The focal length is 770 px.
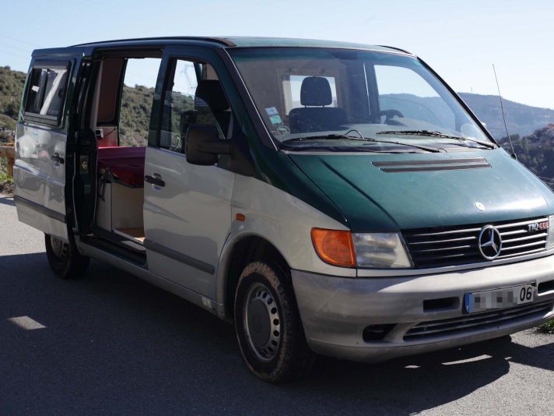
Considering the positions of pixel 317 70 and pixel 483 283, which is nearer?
pixel 483 283

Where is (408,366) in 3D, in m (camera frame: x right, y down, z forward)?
(0.82, 0.99, 4.80)

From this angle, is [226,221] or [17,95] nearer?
[226,221]

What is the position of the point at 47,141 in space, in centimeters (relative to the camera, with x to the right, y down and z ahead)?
(-209, -60, 698)

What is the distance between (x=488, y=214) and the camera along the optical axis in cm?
424

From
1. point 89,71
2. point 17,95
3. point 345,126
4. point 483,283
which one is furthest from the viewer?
point 17,95

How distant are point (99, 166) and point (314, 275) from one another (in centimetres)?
339

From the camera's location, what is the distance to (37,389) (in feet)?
14.7

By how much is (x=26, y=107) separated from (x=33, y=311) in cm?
232

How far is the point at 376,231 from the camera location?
3.99 m

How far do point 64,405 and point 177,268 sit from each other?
4.37ft

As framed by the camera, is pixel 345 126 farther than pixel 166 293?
No

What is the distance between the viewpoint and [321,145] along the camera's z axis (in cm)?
466

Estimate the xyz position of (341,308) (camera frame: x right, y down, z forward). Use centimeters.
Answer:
(33, 52, 397)

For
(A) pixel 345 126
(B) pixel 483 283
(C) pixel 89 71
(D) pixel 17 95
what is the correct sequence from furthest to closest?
1. (D) pixel 17 95
2. (C) pixel 89 71
3. (A) pixel 345 126
4. (B) pixel 483 283

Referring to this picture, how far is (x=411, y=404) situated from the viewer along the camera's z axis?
4.19 m

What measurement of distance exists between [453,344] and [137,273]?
2.67m

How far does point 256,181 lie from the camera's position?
4.50 m

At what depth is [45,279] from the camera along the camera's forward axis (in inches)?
289

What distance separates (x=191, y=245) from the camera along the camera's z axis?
16.7 feet

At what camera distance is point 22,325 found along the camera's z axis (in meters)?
5.81

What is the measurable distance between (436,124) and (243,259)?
171 centimetres

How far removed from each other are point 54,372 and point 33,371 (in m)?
0.14
